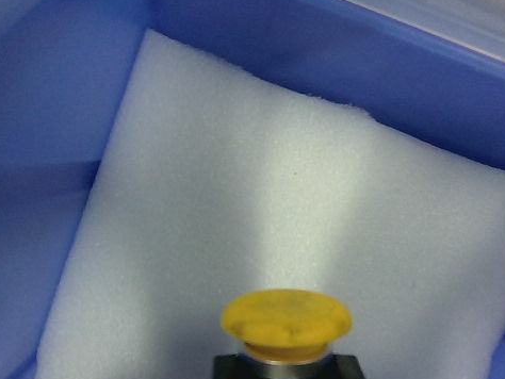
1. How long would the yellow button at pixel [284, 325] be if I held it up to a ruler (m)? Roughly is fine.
0.04 m
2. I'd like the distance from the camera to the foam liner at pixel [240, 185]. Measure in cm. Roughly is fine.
19 cm
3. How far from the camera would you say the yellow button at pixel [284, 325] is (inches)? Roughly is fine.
6 in
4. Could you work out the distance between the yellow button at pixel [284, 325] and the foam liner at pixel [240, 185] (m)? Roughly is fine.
0.06 m
